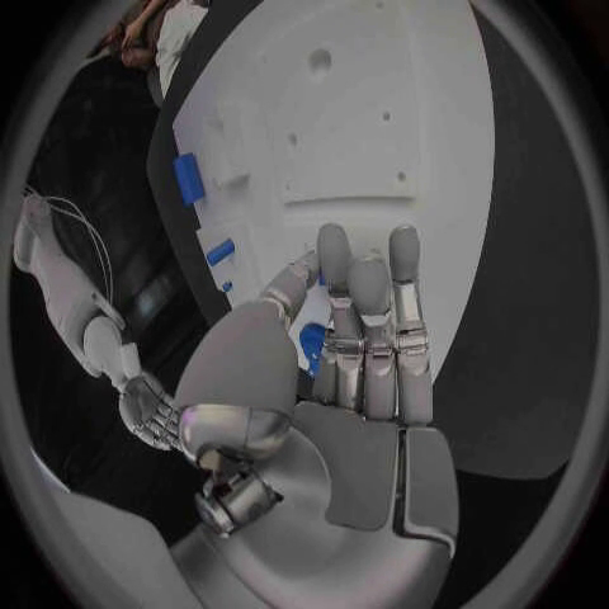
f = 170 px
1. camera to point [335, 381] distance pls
Approx. 104 mm.
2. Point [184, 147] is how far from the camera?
Approx. 171 mm.
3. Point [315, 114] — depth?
Approx. 87 mm.
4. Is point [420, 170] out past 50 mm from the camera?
Yes.
